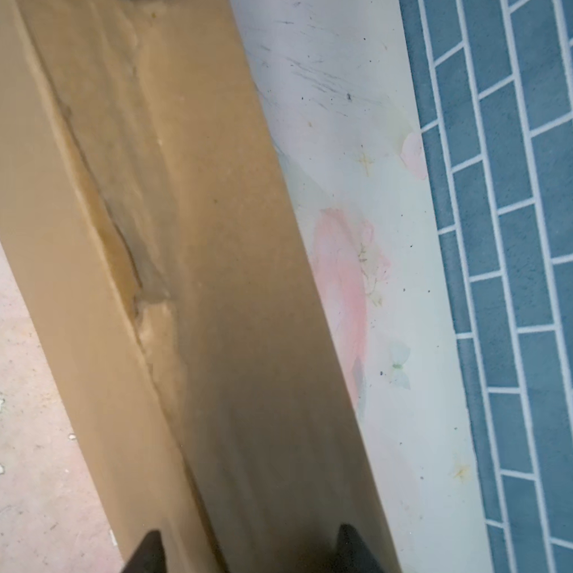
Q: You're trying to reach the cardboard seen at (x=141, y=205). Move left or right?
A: left
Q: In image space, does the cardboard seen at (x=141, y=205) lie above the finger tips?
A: yes
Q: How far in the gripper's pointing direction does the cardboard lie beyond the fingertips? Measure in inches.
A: 0.8
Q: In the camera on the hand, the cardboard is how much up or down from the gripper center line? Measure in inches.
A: up 2.9
